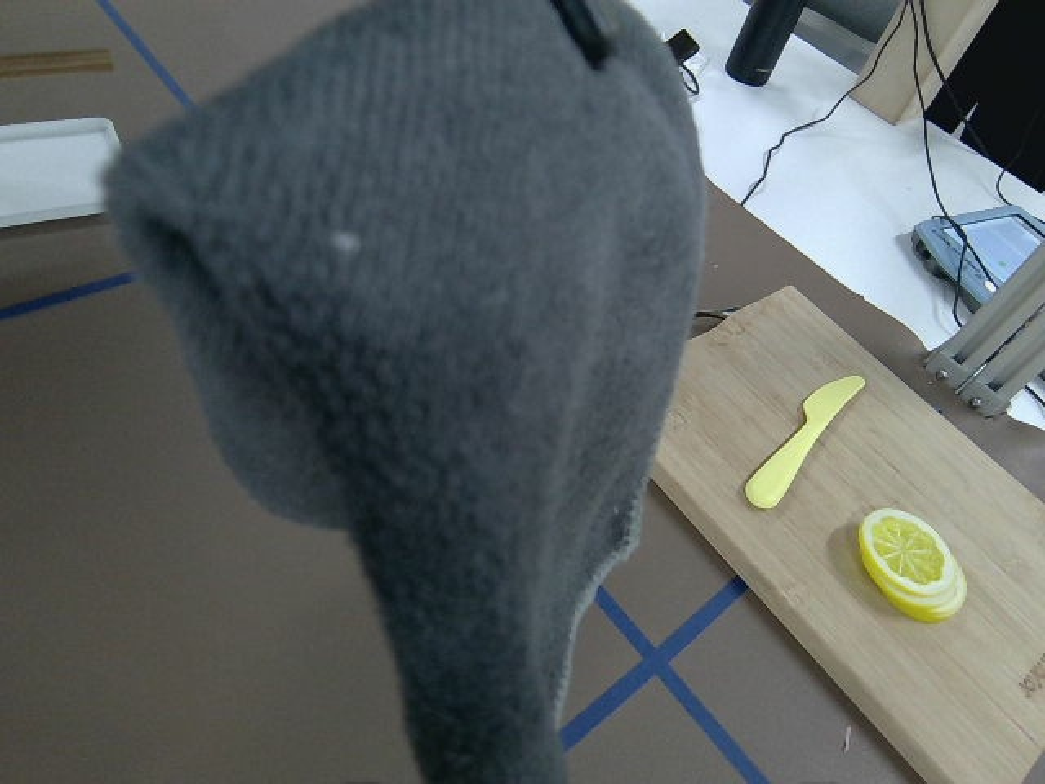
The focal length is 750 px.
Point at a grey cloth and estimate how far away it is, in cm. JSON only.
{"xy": [418, 244], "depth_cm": 9.7}
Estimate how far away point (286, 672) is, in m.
0.369
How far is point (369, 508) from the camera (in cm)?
10.6
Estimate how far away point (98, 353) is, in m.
0.464
